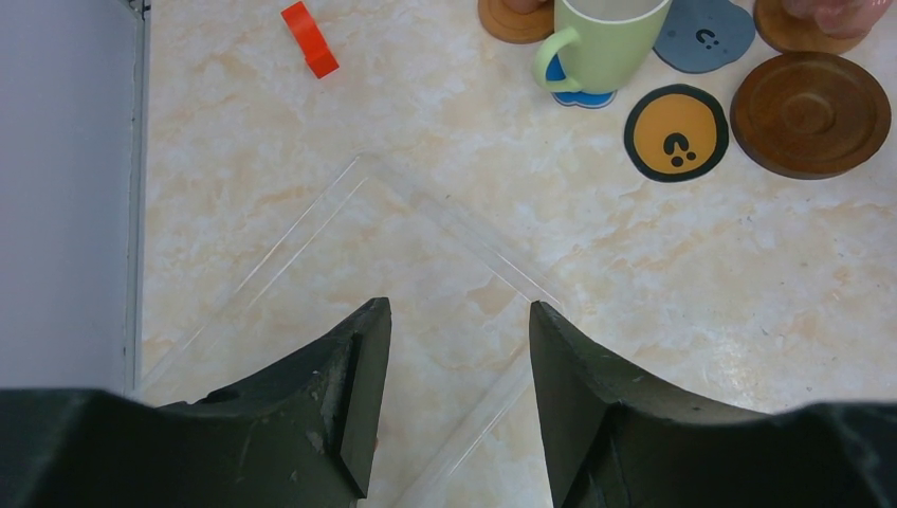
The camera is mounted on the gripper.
Query: Is the pale green cup @ (602, 39) located at the right of the gripper, in this picture? Answer yes or no.
Result: yes
Query: left or right to line up w/ the blue coaster @ (592, 101)? Use a full sentence.
Result: The side of the gripper that the blue coaster @ (592, 101) is on is the right.
Query: Advance the TCP 12 cm along its approach direction: would it remain short of the pale green cup @ (602, 39)? Answer yes or no.
Result: yes
Query: How far should the end effector advance along its axis to be level with the blue coaster @ (592, 101)? Use a full sentence.
Result: Looking down the gripper's axis, the fingertips are behind the blue coaster @ (592, 101) by 28.2 cm.
